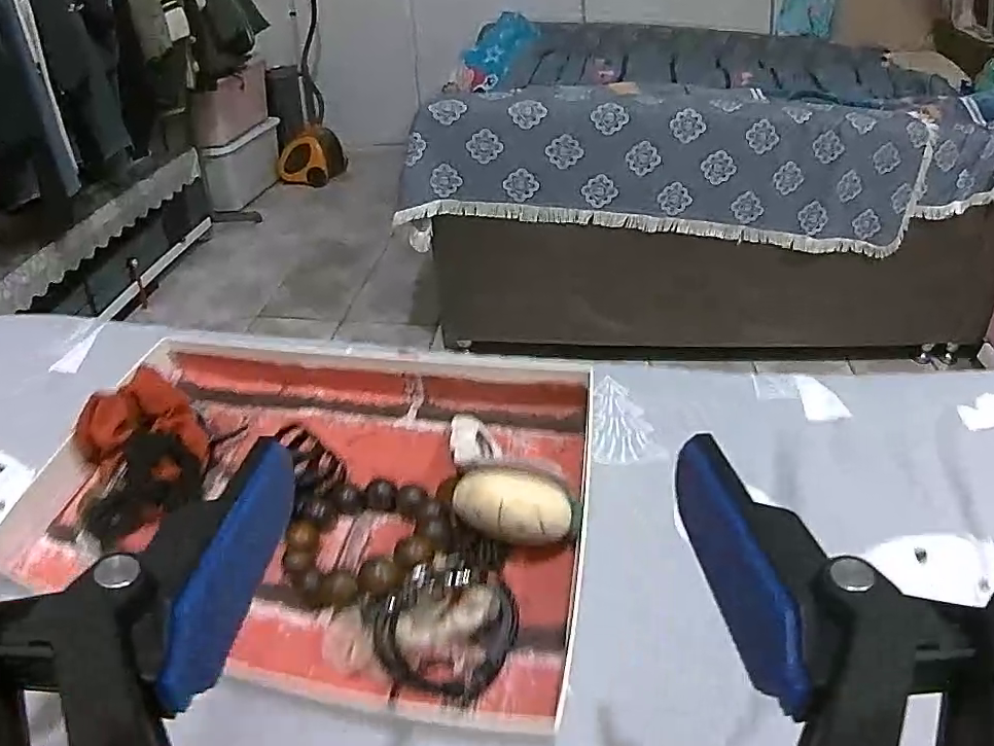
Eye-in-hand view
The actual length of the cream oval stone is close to 60 millimeters.
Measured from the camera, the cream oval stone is 279 millimeters away.
